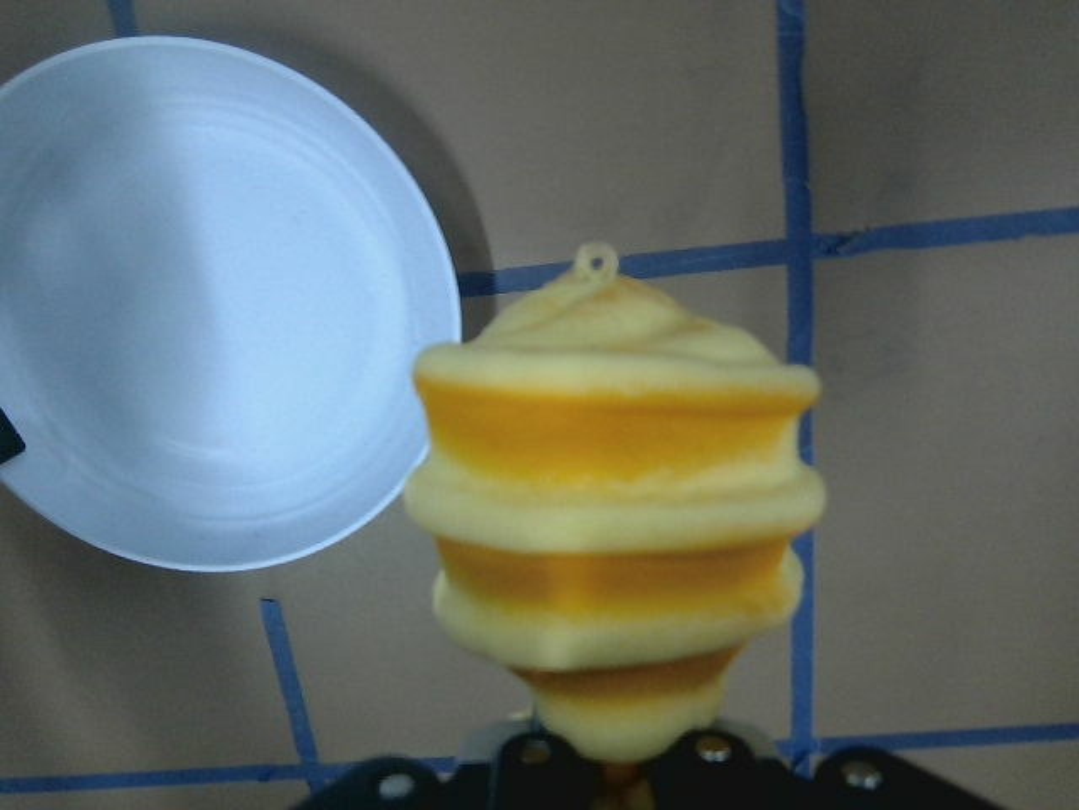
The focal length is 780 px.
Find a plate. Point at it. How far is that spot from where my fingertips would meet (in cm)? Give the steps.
Where the fingertips would meet: at (600, 687), depth: about 16.0 cm
Plate: at (226, 270), depth: about 31.9 cm
Forward = object depth - fingertip depth = 31.9 - 16.0 = 15.9 cm
Right of the fingertips: about -14.1 cm
Down from the fingertips: about -11.2 cm
Straight-line distance = sqrt(forward^2 + right^2 + down^2) = sqrt(15.9^2 + (-14.1)^2 + (-11.2)^2) = 24.0 cm
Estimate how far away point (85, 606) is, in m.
0.377
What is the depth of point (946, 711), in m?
0.374
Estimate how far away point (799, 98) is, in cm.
28.9
